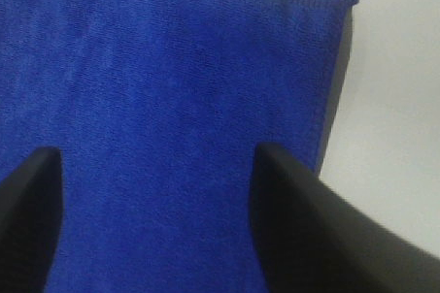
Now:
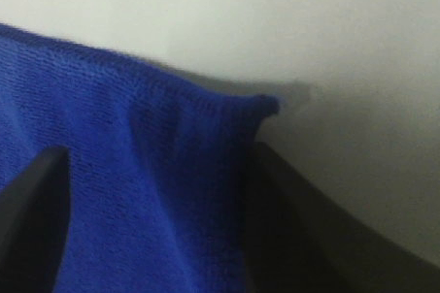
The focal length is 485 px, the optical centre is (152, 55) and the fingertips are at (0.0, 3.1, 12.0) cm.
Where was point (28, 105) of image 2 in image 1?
[161, 12]
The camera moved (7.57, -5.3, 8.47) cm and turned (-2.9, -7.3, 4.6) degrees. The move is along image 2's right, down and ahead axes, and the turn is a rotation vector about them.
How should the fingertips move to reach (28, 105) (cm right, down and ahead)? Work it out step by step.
Match in image 1: (161, 12)
Lens distortion: small
Corrected for the turn = (161, 12) rotated by (2.9, 7.3, -4.6) degrees = (219, -17)
Shift in x = 219 - 28 = 191 px
Pixels from centre = 219 - 152 = 67 px
Depth = (focal length * move right - pixels from centre * move ahead) / shift = (485 * 7.57 - 67 * 8.47) / 191 = (3671.45 - 567.49) / 191 = 3103.96 / 191 = 16.3 cm
Right of the camera = (x - centre x) * depth / focal length = (28 - 152) * 16.3 / 485 = -4.2 cm
Down from the camera = (y - centre y) * depth / focal length = (105 - 55) * 16.3 / 485 = 1.7 cm
Offset = (right, down, depth) - fingertips = (-4.2, 1.7, 16.3) - (0.0, 3.1, 12.0) = (-4.2, -1.4, 4.3) cm
Between the fingers? no
